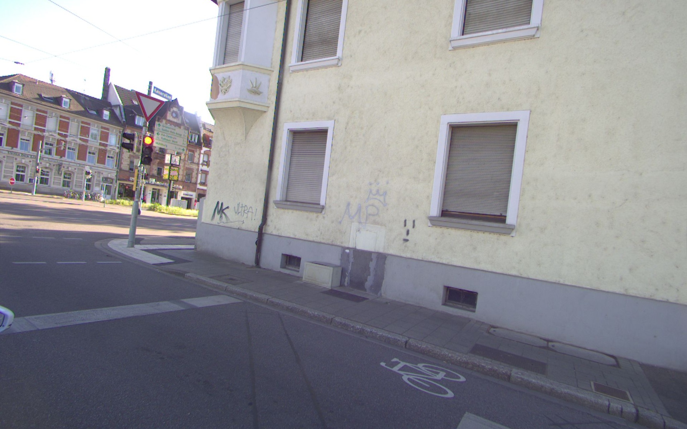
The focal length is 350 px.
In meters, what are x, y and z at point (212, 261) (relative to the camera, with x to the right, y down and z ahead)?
(-3.43, 0.94, 9.15)

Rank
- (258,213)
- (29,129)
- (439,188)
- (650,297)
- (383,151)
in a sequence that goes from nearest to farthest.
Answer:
(650,297), (439,188), (383,151), (258,213), (29,129)

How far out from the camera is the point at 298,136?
8884 mm

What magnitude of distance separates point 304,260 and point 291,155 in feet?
8.55

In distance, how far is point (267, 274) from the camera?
8.20m

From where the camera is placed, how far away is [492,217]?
6.45 meters

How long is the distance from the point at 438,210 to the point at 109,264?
23.4 ft

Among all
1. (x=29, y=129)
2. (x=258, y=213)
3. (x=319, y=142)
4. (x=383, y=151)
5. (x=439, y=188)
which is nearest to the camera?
(x=439, y=188)

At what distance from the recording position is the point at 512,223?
20.0 feet

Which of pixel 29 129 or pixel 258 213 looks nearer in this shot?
pixel 258 213

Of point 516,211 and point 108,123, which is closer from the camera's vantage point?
point 516,211

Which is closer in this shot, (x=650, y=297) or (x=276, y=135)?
(x=650, y=297)

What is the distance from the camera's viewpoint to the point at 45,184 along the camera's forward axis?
4751 centimetres

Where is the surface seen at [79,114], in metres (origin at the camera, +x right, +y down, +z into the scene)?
(-37.13, -14.74, 49.40)

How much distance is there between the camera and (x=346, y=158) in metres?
7.90

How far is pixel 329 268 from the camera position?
7417 mm

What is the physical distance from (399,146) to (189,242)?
8.92 meters

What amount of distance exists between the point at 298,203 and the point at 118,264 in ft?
13.7

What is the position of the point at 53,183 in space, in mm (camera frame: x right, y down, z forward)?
(-39549, -5227, 47834)

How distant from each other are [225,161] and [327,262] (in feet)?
14.5

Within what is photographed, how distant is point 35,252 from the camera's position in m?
7.73

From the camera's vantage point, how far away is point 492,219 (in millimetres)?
6431

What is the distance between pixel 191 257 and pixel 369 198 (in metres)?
5.10
